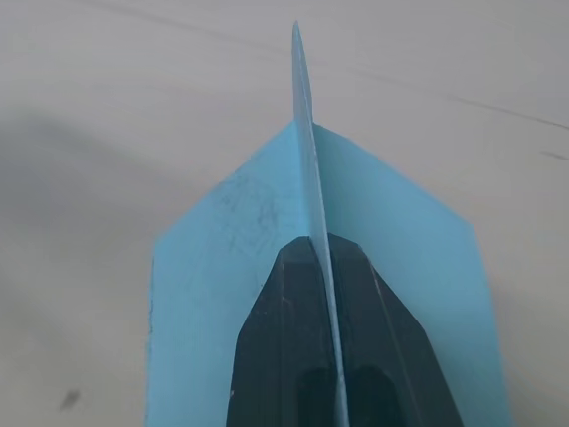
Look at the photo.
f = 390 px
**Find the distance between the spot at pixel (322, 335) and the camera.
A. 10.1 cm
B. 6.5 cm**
B.

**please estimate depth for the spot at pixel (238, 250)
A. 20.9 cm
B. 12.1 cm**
B.

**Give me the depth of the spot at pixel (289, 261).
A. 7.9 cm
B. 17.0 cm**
A.

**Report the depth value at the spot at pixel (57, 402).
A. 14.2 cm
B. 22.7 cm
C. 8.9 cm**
A.

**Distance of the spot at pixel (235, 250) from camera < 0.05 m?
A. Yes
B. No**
B.

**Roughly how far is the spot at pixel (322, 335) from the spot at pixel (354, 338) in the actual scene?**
0.5 cm.

